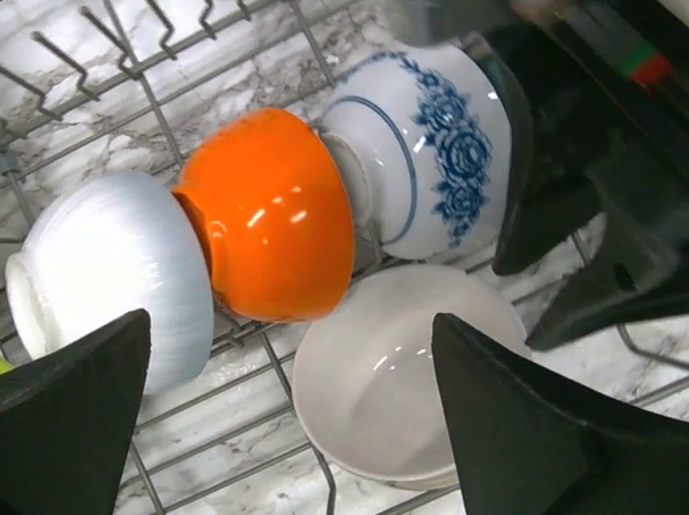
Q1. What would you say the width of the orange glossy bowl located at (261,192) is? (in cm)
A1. 7.0cm

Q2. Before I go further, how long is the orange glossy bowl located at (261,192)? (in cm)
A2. 10.7cm

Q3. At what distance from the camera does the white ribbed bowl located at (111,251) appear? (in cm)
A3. 22.7cm

